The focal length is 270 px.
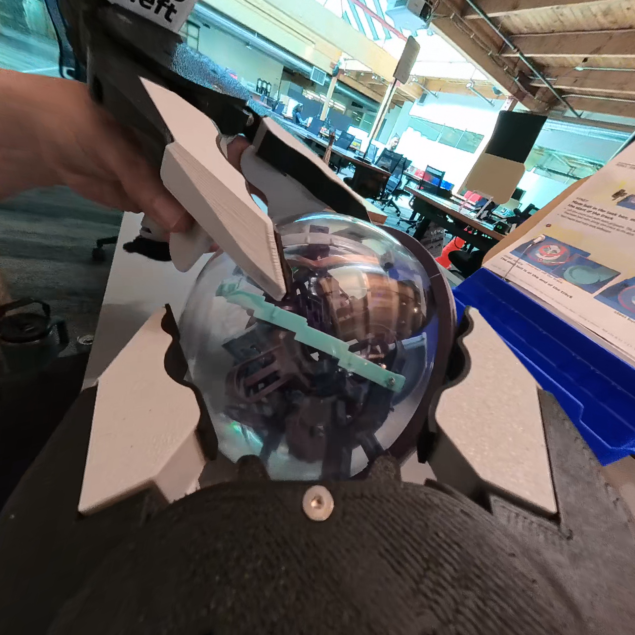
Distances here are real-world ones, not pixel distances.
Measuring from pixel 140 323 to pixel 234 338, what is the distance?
17.2 cm

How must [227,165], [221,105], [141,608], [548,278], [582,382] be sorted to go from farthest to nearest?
[548,278], [582,382], [221,105], [227,165], [141,608]

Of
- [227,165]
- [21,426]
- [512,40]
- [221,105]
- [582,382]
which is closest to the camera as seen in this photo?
[227,165]

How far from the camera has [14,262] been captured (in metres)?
1.173

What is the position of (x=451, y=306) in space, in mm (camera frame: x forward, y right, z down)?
(115, 58, -5)

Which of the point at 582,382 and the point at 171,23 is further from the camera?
the point at 582,382

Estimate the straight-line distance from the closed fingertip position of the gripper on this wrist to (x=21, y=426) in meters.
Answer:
0.265

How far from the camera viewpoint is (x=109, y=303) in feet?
0.785

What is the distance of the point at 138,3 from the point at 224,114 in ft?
0.180

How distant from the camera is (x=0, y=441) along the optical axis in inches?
7.91

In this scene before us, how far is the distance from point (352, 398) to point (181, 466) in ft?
0.209

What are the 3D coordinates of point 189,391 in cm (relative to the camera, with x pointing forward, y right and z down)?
(7.6, -3.7, 2.1)

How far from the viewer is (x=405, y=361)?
10.9cm

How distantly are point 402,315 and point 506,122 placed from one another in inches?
85.00

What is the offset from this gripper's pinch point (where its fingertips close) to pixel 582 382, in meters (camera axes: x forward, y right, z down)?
(0.180, 0.332, 0.096)

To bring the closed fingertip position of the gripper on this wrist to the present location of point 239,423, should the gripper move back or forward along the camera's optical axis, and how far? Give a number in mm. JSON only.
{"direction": "back", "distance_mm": 37}

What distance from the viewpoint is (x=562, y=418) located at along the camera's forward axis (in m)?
0.070

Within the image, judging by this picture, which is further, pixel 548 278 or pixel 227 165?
pixel 548 278

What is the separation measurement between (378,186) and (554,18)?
3.980 m

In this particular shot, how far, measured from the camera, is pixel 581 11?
147.80 inches

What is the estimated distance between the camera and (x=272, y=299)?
108mm

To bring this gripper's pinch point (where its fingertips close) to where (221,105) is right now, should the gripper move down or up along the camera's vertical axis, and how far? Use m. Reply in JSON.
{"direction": "up", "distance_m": 0.098}

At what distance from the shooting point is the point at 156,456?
6.1cm

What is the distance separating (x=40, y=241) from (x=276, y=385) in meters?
1.878

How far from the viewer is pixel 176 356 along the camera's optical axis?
0.309 feet

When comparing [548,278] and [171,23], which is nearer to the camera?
[171,23]

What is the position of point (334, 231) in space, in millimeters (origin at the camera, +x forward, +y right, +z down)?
(126, 8, -41)
